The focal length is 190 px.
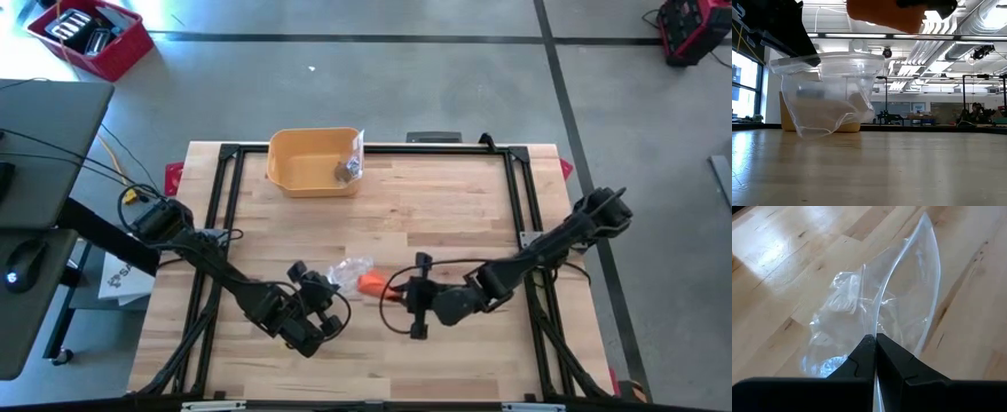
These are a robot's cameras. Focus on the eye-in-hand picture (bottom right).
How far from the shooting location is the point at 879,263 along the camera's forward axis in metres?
0.30

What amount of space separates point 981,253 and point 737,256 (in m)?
0.43

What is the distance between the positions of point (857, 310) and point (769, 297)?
0.14 m

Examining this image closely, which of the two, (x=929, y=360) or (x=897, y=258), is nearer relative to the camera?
(x=929, y=360)

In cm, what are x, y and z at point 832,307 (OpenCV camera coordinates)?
(-5.4, -0.3, 26.1)

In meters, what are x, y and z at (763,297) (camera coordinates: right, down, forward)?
(-0.167, -0.018, 0.278)

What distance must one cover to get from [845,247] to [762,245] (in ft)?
0.55

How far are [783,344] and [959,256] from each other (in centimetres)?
29.7

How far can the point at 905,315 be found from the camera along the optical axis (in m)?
0.25

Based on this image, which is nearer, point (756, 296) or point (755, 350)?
point (755, 350)

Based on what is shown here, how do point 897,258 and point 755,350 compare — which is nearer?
point 755,350

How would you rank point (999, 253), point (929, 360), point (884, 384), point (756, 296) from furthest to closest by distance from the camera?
point (999, 253)
point (756, 296)
point (929, 360)
point (884, 384)

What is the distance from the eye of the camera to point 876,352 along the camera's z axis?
0.09m

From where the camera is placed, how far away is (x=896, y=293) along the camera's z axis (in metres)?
0.27

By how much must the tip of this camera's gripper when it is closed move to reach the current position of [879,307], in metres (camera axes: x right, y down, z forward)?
(0.013, -0.021, 0.148)

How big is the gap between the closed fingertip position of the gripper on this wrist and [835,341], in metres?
0.14

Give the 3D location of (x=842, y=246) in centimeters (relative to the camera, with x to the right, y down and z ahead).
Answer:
(-4.8, -11.2, 33.0)

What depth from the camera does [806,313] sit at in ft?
0.85

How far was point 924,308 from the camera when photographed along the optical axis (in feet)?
0.84

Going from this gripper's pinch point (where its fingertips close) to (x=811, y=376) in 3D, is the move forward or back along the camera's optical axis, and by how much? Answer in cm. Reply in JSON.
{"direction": "forward", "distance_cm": 10.5}

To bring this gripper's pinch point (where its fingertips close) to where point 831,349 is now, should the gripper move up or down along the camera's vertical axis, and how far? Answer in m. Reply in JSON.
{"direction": "down", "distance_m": 0.031}

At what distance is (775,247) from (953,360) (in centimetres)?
34.8

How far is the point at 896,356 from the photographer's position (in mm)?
76

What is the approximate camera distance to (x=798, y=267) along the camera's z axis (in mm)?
308

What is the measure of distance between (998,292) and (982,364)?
11.1 cm

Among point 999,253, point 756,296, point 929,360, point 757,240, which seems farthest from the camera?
point 757,240

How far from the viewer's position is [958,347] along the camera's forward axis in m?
0.23
